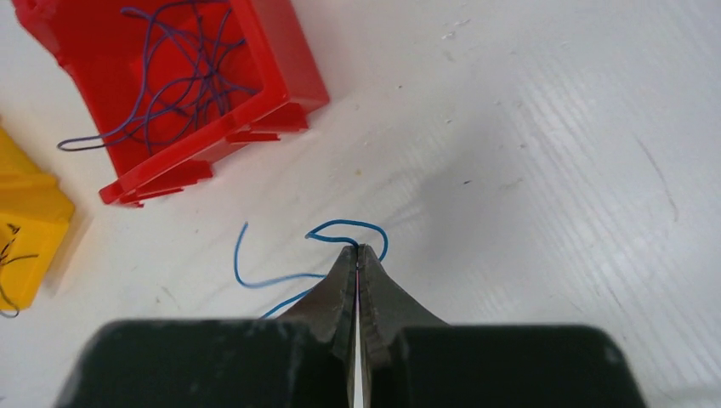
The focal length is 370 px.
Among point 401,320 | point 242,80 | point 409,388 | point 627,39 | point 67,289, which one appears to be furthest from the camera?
point 67,289

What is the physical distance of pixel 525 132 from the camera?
0.209 metres

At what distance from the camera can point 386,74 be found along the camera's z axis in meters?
0.228

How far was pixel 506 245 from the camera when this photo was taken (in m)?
0.224

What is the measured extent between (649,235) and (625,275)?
0.026m

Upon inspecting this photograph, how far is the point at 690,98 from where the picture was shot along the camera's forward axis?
18.2 cm

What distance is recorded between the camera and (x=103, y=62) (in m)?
0.264

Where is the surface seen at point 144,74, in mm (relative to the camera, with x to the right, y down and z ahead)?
(-161, -99, 271)

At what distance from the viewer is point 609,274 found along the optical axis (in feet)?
0.683

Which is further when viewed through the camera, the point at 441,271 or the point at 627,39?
the point at 441,271

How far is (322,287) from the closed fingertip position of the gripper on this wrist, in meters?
0.053

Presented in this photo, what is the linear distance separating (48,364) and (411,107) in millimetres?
482

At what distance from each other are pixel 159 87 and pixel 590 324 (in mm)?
340

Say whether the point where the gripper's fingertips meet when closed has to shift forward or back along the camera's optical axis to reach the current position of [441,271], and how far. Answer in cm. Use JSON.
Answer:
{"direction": "forward", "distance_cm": 9.1}

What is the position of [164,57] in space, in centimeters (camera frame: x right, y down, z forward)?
(-14.8, -11.3, 27.5)

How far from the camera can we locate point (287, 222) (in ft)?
0.890

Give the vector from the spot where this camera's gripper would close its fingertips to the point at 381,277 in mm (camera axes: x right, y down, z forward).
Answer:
(7, 2, -44)

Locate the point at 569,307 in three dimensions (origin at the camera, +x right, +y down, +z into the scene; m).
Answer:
(0.125, 0.060, 0.219)

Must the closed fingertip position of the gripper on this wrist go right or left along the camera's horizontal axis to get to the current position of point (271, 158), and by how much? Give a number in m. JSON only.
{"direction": "left", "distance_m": 0.063}

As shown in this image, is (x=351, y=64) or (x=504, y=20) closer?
(x=504, y=20)

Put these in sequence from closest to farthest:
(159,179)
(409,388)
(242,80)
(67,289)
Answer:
(409,388) < (159,179) < (242,80) < (67,289)

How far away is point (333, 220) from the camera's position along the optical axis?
259mm

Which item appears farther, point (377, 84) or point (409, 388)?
point (377, 84)

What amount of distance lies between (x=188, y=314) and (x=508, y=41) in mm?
323

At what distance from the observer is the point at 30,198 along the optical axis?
0.310m
